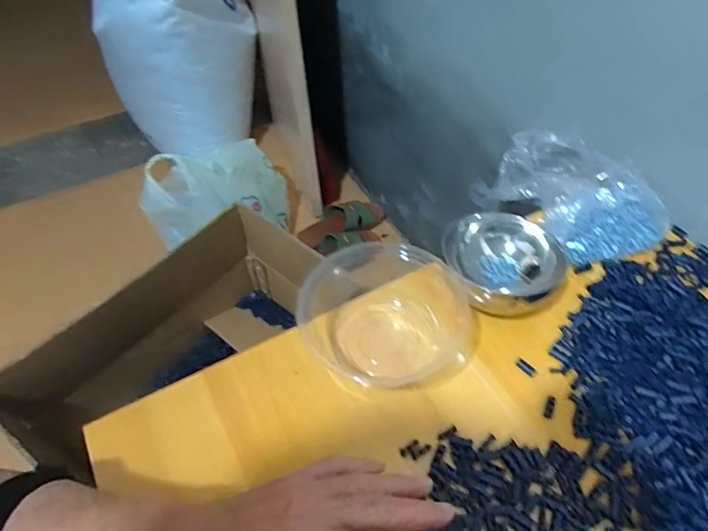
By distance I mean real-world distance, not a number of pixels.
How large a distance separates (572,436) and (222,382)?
0.289 meters

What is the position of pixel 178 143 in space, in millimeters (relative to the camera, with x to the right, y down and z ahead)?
(-431, -302, 1274)

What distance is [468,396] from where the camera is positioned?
0.412 m

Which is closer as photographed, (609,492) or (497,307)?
(609,492)

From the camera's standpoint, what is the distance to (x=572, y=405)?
40.1 centimetres

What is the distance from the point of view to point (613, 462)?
1.206 ft

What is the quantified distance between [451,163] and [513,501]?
32.31 inches

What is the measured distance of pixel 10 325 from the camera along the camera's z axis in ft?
4.169

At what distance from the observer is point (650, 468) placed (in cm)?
35.6

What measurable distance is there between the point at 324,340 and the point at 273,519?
0.182 m

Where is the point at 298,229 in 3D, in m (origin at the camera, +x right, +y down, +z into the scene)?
(-0.129, -0.087, 1.200)

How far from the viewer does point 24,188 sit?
1.393m

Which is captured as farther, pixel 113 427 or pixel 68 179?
pixel 68 179

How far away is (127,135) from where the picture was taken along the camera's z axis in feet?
4.588

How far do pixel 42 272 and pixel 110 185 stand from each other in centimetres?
26.4

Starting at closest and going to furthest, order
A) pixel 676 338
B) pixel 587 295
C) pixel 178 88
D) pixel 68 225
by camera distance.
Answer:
pixel 676 338 → pixel 587 295 → pixel 178 88 → pixel 68 225

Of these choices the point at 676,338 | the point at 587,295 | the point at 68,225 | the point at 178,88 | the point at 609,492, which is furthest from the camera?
the point at 68,225

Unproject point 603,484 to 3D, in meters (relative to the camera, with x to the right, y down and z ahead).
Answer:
(0.187, 0.164, 0.360)

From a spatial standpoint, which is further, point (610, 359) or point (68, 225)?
point (68, 225)

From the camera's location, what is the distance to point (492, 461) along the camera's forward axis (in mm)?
372

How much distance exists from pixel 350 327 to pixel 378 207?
81.8 centimetres

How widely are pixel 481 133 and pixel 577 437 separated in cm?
73.2

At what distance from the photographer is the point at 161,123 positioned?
1237mm
